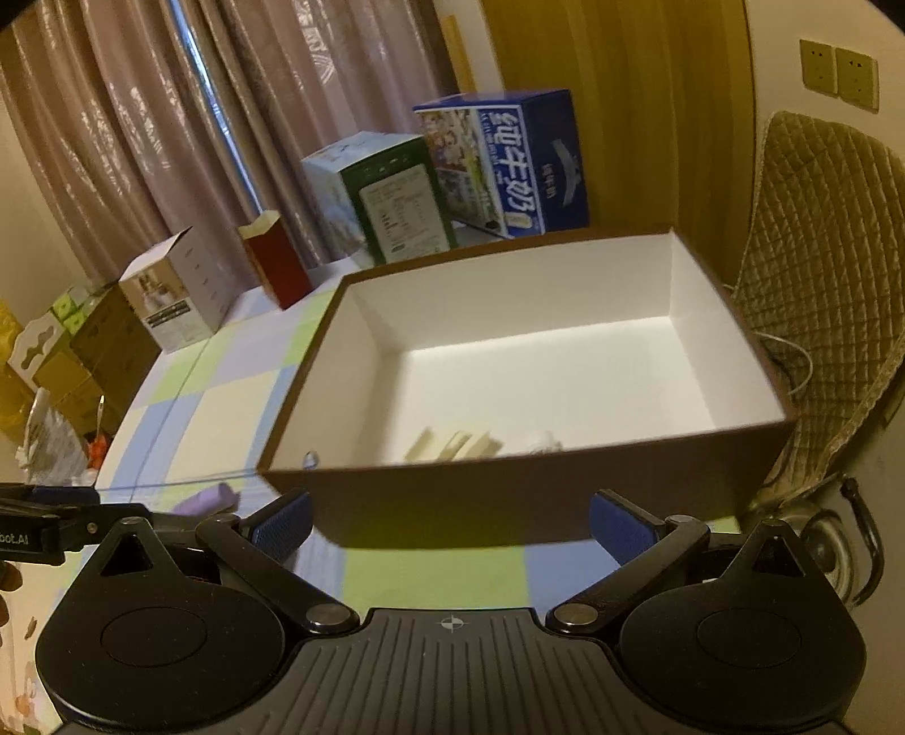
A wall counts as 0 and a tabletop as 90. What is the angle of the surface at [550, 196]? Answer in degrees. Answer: 1°
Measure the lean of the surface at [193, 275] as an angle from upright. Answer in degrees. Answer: 1°
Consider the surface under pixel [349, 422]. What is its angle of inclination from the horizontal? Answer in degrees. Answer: 88°
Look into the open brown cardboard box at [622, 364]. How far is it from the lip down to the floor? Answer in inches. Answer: 4.6 inches
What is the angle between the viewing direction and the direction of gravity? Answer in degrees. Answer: 49°
